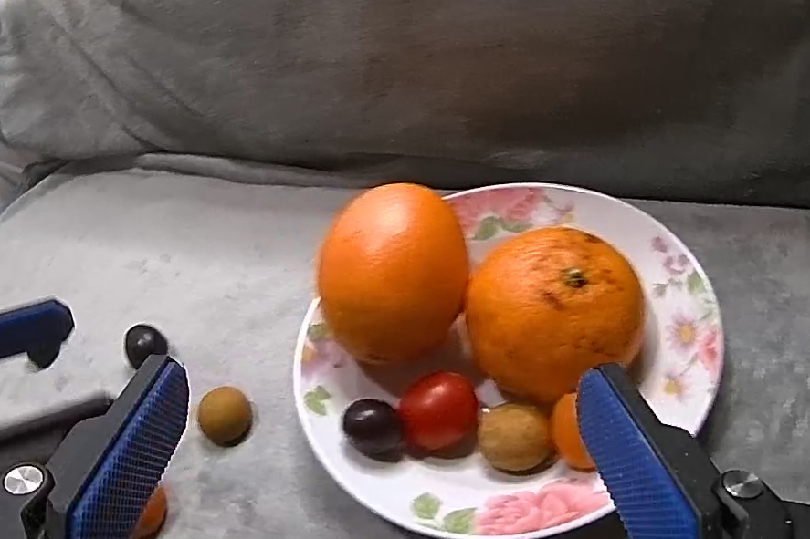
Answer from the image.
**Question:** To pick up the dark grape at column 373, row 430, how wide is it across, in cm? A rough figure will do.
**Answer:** 2 cm

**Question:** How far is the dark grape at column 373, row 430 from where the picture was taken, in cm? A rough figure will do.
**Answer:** 20 cm

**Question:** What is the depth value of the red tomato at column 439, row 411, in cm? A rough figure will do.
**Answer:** 21 cm

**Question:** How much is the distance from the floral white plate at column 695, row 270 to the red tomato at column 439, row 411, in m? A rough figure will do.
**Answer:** 0.13 m

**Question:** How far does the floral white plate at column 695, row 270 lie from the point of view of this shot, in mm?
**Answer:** 216 mm

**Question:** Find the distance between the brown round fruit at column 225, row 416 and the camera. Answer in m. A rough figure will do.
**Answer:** 0.24 m

